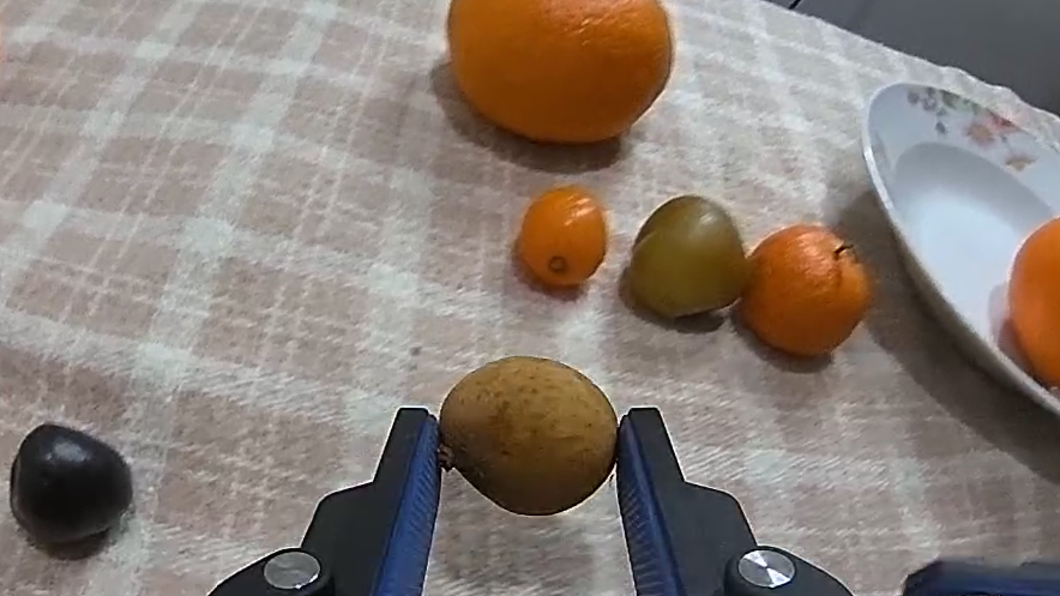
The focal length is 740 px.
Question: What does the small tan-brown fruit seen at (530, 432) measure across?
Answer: 0.028 m wide.

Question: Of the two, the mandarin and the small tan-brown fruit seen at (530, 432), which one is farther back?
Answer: I think the mandarin.

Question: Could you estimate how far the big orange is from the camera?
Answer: Somewhere near 0.208 m.

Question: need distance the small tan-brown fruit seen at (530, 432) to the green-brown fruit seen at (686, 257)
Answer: About 0.093 m.

